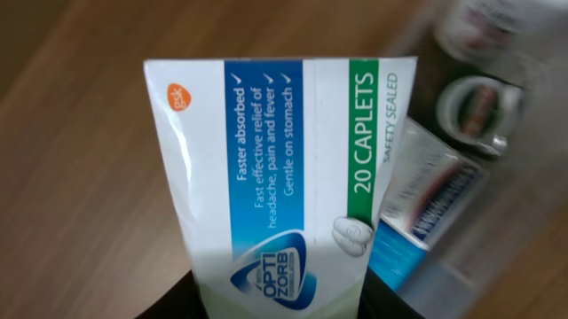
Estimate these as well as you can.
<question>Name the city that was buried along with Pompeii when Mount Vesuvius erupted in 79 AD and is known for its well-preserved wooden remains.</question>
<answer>The city was Herculaneum.</answer>
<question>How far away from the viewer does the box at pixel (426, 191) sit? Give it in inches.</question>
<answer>9 inches</answer>
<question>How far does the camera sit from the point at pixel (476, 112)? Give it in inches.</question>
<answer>10 inches</answer>
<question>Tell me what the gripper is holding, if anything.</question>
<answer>A white carton of caplets</answer>
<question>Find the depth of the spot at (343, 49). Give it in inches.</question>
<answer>11 inches</answer>
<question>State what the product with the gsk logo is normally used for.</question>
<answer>Relieving headache, pain and fever</answer>
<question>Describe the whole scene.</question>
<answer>A white medicine carton with blue and green stripes is held between two dark fingertips in the foreground. Behind it is a blurry brown surface. On the right, several blurred items, including a blue and white one, sit in what looks like a pale container.</answer>
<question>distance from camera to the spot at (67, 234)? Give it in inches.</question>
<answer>14 inches</answer>
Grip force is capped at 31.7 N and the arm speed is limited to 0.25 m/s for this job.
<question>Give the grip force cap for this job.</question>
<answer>31.7 N</answer>
